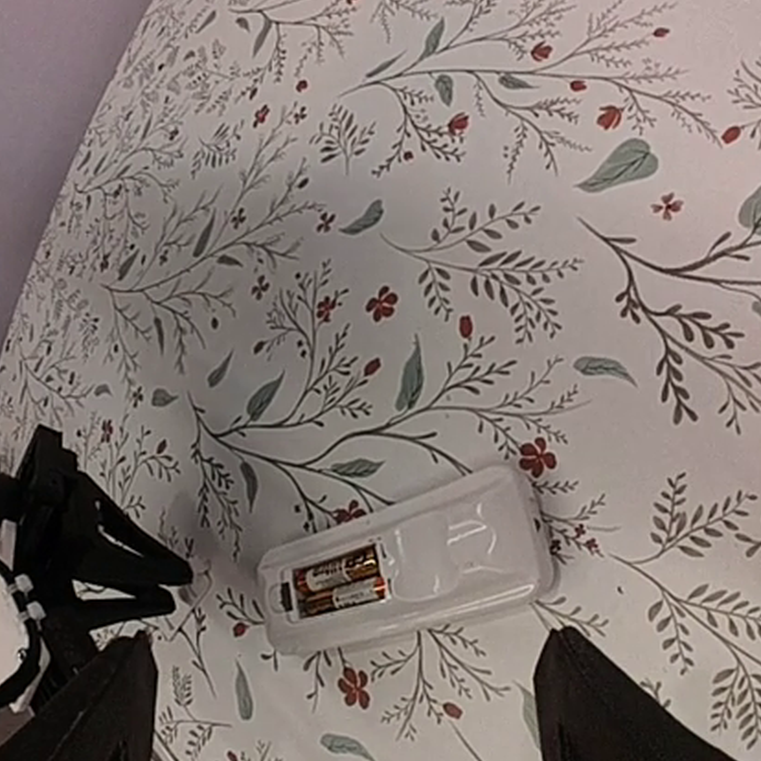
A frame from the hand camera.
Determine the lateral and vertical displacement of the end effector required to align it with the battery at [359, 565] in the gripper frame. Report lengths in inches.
Right: 0.3 inches, down: 3.3 inches
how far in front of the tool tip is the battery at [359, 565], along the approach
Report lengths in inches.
Roughly 4.3 inches
